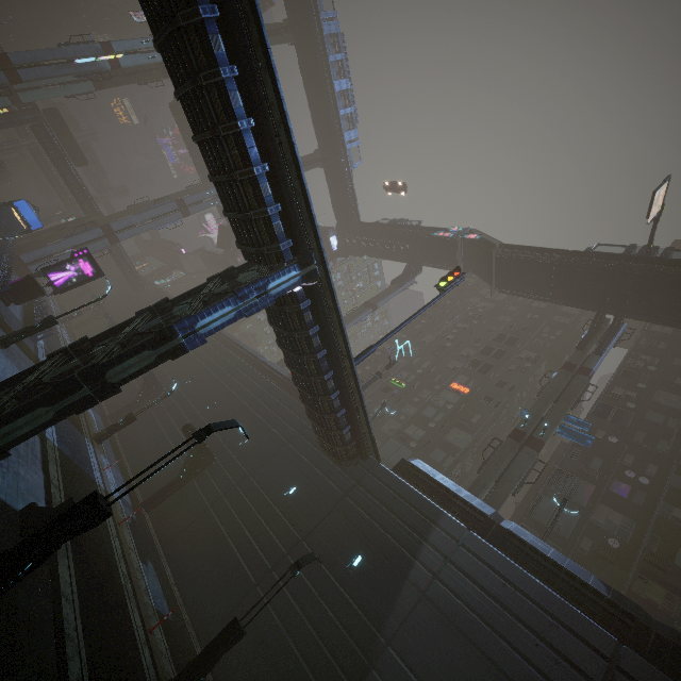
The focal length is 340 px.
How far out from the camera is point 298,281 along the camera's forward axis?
45.7 ft

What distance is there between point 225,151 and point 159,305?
20.2ft

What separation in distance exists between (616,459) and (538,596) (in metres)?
21.2

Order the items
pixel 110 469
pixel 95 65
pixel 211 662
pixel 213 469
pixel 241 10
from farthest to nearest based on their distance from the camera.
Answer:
1. pixel 95 65
2. pixel 213 469
3. pixel 110 469
4. pixel 211 662
5. pixel 241 10

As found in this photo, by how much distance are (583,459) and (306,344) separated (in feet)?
86.0

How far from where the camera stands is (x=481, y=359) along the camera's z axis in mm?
40094

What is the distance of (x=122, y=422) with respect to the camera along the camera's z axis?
21.7 metres

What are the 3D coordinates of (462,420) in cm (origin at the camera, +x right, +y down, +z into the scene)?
(1251, 825, 3497)

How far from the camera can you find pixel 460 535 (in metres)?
16.2

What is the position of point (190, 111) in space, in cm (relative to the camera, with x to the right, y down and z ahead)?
(-502, -770, 1144)

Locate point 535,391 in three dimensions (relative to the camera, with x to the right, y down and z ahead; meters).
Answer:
(23.03, 5.96, 40.16)

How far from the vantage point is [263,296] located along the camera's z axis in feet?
42.9

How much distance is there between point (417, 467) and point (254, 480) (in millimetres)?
10401

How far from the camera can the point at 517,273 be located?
3594cm

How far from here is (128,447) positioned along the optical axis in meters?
27.2

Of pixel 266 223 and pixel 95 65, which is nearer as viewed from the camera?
pixel 266 223

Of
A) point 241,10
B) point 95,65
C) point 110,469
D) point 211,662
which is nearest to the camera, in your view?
point 241,10

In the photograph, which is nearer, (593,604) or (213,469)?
(593,604)

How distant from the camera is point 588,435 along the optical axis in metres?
24.9

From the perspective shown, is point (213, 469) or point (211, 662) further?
point (213, 469)

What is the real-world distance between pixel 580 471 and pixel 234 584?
26.1 meters

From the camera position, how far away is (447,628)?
45.2 feet

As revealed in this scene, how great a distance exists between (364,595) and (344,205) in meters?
51.4
